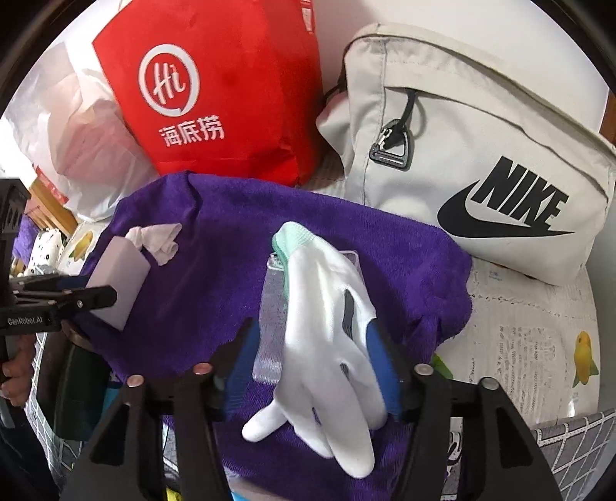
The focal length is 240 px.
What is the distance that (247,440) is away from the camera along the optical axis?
12.1cm

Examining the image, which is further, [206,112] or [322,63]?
[322,63]

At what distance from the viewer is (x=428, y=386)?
0.066 m

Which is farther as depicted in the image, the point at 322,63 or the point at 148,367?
the point at 322,63

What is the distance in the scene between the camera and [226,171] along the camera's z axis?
0.234m

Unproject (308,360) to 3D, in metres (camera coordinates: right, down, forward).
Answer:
(-0.002, 0.047, 0.107)

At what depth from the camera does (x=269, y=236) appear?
214 mm

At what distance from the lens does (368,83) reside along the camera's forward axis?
14.7 centimetres

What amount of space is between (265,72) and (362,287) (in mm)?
174

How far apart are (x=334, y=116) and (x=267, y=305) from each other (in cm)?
17.4

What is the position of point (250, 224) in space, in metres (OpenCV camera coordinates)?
(-0.061, -0.037, 0.225)

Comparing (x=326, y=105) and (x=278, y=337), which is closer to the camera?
(x=278, y=337)

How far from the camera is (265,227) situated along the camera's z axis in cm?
22.0

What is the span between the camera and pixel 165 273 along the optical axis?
208 millimetres

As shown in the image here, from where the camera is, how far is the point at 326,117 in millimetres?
192

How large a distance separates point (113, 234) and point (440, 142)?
0.337 meters

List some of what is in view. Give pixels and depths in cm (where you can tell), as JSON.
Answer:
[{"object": "clear grey pouch", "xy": [271, 320]}, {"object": "knotted white cloth", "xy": [158, 239], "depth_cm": 21.8}, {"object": "white glove", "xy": [327, 347], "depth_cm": 11.4}, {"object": "purple towel", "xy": [216, 239], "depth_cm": 22.1}, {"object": "pale lilac block", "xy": [119, 278], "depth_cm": 16.6}, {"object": "beige Nike bag", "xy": [481, 173], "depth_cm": 12.9}]

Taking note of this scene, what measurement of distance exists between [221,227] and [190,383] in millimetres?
189
